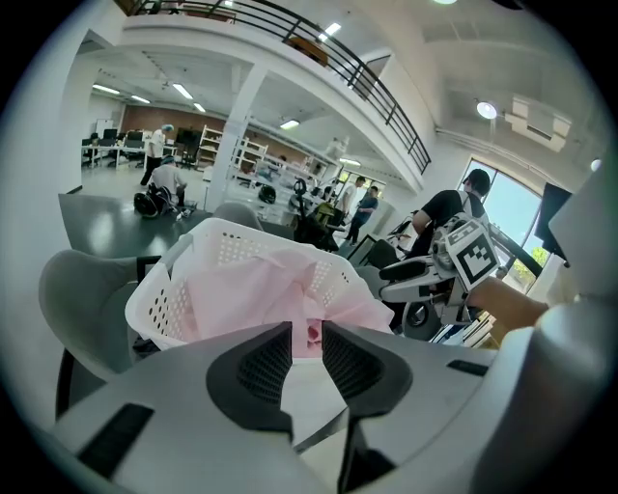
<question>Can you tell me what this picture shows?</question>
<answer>A wide-angle view past a robot gripper shows a white basket holding pink cloth in a large, two-level workspace with several people in the background.</answer>
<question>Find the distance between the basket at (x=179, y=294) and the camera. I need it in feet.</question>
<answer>0.6 feet</answer>
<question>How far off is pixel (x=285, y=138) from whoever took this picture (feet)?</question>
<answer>7.4 feet</answer>
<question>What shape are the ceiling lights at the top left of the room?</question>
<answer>They are long, thin strips.</answer>
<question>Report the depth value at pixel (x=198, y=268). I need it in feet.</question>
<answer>0.8 feet</answer>
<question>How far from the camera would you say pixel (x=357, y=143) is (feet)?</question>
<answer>11.3 feet</answer>
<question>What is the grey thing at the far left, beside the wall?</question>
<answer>A chair.</answer>
